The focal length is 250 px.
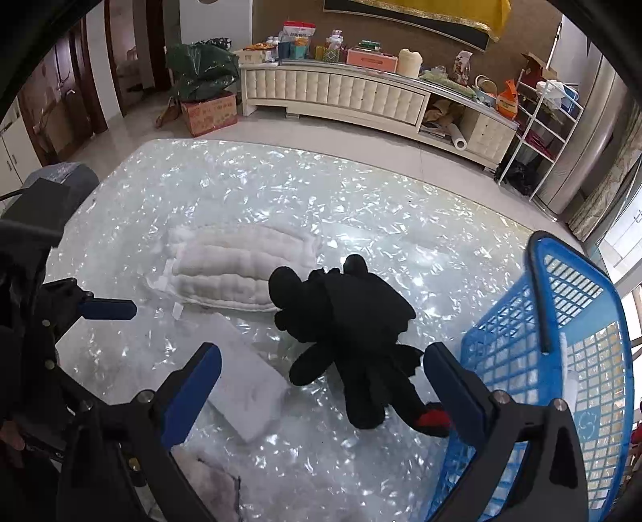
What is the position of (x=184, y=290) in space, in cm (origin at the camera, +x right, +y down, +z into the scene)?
(-12.4, 1.5, 19.6)

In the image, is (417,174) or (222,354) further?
(417,174)

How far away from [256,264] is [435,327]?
6.78 inches

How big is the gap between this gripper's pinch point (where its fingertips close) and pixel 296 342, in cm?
7.2

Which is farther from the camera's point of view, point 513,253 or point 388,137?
point 388,137

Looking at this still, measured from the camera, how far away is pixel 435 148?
125.9 centimetres

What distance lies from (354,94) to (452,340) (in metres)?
1.377

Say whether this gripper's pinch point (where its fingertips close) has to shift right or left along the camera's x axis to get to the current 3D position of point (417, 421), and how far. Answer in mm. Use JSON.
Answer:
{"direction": "right", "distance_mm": 57}

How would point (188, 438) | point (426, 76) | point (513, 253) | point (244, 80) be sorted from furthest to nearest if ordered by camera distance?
point (244, 80)
point (426, 76)
point (513, 253)
point (188, 438)

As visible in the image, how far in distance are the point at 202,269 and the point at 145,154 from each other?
0.357 meters

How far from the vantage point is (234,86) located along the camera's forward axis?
115.2cm

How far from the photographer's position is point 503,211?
1.023m

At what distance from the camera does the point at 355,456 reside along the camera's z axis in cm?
14.7

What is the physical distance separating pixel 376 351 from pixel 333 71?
1411 mm

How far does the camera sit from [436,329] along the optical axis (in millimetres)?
208

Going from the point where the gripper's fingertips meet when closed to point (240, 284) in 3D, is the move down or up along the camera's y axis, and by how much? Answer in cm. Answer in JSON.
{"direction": "up", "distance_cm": 2.7}

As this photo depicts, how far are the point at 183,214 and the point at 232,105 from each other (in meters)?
1.334

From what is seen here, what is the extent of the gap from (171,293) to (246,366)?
0.362 ft

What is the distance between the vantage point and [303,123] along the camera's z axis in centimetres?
126.2

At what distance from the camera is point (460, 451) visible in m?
0.124

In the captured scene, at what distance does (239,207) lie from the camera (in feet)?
0.889

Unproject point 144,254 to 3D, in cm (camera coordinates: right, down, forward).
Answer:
(-20.3, -2.1, 22.6)

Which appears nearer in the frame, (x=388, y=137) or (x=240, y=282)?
(x=240, y=282)

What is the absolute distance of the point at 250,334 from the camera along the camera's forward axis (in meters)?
0.194

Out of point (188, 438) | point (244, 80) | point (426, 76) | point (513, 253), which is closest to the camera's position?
point (188, 438)

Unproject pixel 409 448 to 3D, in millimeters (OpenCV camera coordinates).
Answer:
(69, 139, 150)

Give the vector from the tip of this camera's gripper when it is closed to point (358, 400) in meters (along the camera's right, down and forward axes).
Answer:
(0.021, 0.043, 0.009)
